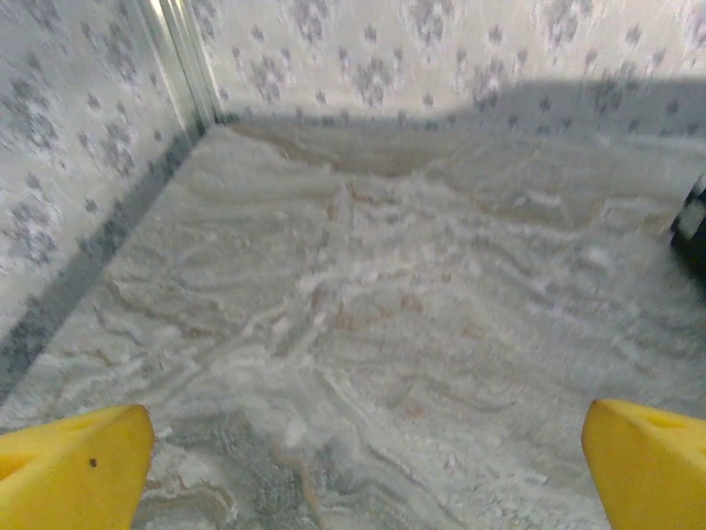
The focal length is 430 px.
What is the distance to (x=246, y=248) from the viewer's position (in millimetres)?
335

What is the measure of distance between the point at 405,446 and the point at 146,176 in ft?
1.217

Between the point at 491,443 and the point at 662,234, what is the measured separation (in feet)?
0.707

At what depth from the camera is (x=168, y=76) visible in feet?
1.489

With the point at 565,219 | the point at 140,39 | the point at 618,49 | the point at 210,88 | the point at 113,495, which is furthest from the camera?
the point at 210,88

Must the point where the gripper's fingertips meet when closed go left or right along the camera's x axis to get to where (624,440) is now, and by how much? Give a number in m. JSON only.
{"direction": "right", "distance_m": 0.048}

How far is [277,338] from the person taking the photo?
27.6cm

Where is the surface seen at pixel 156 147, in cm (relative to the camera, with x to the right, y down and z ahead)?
(-21.2, -12.4, 45.0)

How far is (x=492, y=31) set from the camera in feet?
1.287

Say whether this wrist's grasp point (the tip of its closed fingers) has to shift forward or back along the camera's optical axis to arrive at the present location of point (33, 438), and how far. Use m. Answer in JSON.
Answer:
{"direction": "back", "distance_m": 0.019}

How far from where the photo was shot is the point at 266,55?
0.451 m

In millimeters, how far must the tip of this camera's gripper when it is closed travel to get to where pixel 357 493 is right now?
140

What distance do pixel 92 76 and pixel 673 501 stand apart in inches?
17.58

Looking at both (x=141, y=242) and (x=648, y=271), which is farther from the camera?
(x=141, y=242)

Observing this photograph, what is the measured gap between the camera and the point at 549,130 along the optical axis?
44.3cm

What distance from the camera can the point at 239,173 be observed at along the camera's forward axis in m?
0.405

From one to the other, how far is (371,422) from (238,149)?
0.311 meters

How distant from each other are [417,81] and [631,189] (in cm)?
22.3

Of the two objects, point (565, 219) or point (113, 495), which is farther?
point (565, 219)

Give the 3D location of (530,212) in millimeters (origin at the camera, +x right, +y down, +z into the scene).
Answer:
(136, -42, 343)

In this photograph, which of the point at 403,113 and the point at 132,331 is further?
the point at 403,113

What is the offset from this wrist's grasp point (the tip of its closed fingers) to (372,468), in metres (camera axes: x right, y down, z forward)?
(0.006, 0.068, 0.125)

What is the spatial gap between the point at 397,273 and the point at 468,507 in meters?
0.153

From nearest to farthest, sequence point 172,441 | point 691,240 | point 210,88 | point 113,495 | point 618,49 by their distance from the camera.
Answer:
point 113,495 → point 172,441 → point 691,240 → point 618,49 → point 210,88

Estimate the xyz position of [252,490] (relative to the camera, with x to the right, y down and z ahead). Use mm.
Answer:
(-53, 112, 214)

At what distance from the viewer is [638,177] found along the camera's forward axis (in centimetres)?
36.5

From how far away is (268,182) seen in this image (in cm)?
39.4
